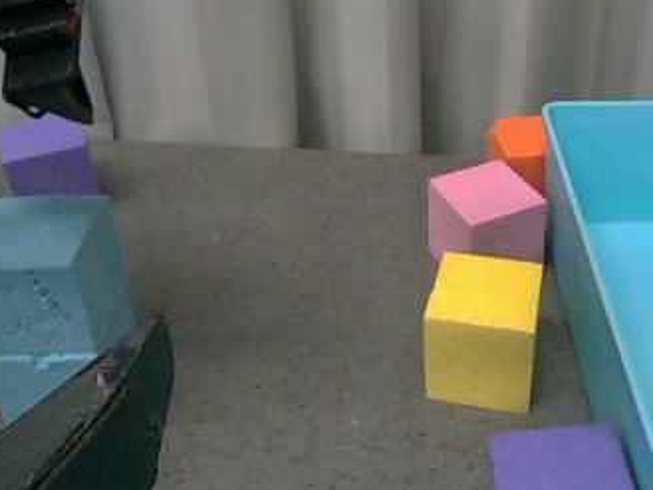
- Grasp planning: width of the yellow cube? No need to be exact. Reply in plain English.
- roughly 6 cm
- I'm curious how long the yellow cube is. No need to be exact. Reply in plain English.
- I make the yellow cube about 8 cm.
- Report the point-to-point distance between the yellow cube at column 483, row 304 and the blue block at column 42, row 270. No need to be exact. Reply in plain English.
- Just about 22 cm.
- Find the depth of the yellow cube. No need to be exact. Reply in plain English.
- Approximately 43 cm.
